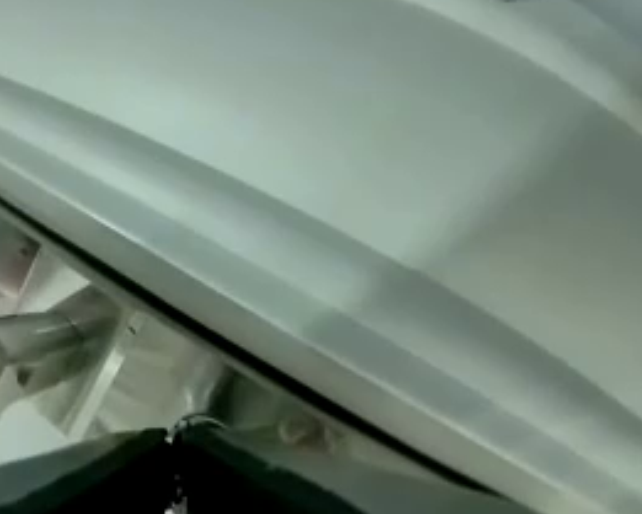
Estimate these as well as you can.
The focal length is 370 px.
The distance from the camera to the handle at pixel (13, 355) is 0.079 metres.
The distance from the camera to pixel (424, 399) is 0.106 metres.
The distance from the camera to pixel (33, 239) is 0.121 metres.
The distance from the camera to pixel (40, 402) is 0.113 metres.
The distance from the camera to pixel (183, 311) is 0.127 metres.
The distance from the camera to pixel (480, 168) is 0.095 metres.
